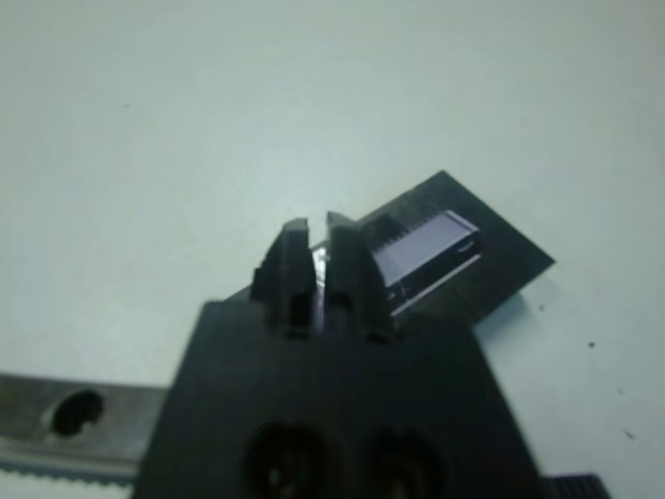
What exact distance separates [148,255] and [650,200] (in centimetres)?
23.0

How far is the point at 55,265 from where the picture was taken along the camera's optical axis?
0.135 m

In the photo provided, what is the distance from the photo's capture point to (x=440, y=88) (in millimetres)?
177

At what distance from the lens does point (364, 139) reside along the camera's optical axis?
0.162m

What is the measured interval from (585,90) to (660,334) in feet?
0.457

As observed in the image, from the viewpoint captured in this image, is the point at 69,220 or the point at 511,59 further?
the point at 511,59

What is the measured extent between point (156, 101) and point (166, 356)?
0.501 feet

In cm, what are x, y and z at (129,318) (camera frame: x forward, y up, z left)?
(12.2, -2.7, 7.5)

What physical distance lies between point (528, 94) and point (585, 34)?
0.085 metres

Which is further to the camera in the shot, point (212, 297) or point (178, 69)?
point (178, 69)

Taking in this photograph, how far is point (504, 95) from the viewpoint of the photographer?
0.172 m

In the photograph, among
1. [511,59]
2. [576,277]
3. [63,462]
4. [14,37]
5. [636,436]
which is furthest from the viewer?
[14,37]

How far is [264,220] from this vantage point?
0.464 feet

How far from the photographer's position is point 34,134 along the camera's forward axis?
0.177 metres

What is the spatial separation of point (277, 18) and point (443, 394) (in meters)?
0.259

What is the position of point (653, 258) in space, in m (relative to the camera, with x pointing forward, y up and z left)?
(0.123, -0.003, -0.141)

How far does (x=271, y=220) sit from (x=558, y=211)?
0.423ft

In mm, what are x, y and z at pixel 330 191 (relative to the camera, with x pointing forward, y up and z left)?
(148, 29, -7)

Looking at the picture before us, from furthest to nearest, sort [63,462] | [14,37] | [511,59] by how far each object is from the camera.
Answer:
[14,37], [511,59], [63,462]

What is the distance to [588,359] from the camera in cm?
10.8

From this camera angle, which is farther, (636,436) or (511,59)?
(511,59)

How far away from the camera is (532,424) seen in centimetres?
10.0

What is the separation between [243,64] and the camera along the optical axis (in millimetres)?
195
